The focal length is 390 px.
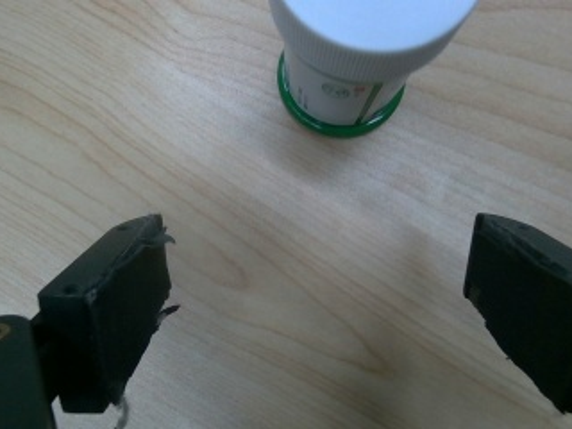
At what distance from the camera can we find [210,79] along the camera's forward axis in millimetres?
121

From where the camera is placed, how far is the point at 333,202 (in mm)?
118

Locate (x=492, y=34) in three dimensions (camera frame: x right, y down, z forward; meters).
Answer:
(0.065, -0.056, 0.121)

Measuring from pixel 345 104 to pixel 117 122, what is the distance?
72 mm

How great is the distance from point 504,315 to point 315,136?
7.0 cm

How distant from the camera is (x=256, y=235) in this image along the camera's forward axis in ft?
0.384

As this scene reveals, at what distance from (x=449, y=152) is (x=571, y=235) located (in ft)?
0.143

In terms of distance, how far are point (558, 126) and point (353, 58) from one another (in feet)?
0.285

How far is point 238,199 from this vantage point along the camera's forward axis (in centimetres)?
11.8

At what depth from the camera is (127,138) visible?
120 mm

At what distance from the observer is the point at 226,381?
0.114 metres

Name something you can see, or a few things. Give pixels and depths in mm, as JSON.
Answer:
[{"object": "jar", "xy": [353, 67], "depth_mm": 72}]

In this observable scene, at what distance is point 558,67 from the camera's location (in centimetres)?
12.0

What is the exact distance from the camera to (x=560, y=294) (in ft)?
0.212

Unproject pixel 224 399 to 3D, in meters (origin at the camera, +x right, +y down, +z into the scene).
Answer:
(-0.018, 0.054, 0.113)
